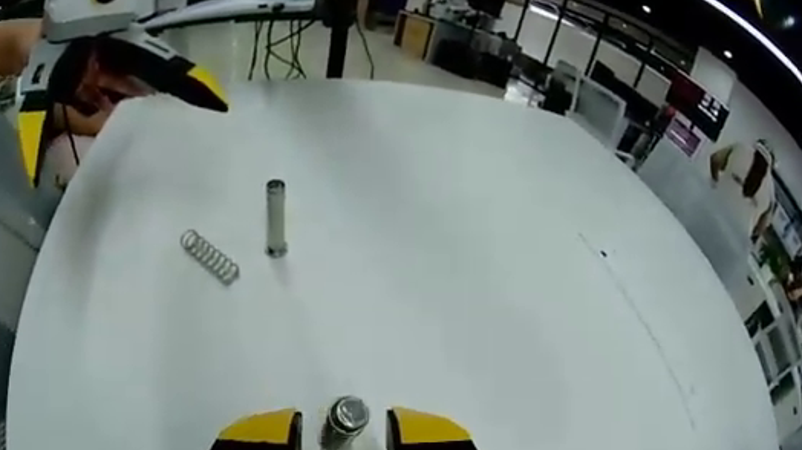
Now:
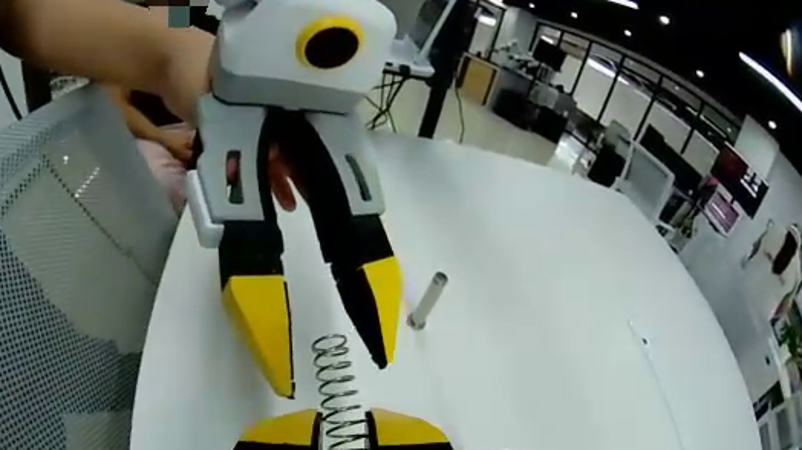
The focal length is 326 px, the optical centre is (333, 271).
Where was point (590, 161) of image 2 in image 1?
[540, 102]
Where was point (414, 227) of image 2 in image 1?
[295, 156]
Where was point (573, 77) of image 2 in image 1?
[515, 23]
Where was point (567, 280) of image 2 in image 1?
[493, 193]
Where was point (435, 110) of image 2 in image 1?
[339, 51]
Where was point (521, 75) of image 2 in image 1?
[460, 26]
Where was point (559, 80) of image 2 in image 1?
[500, 27]
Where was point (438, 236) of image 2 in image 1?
[324, 161]
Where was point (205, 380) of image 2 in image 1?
[63, 337]
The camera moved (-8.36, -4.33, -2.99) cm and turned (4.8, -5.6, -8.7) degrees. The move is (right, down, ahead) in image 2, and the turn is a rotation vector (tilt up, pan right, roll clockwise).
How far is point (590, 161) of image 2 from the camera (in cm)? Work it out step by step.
Match in image 1: (540, 102)
Lens distortion: too large to triangulate
Depth by eye ≈ 362.5 cm
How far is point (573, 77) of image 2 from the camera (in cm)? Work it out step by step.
Match in image 1: (515, 23)
Lens distortion: too large to triangulate
Depth by eye ≈ 373.4 cm
